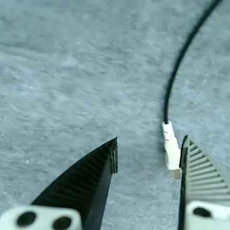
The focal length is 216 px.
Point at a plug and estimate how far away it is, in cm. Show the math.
Location: (170, 150)
Edges: (169, 121), (174, 170)
Span in the image = sqrt((174 - 169)**2 + (170 - 121)**2) = 49 px
Real span ~ 4.2 cm
Distance from the camera = focal length * real span / span in the image = 216 * 4.2 / 49 = 18.5 cm
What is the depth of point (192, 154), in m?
0.11
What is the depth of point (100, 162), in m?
0.11
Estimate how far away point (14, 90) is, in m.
0.17
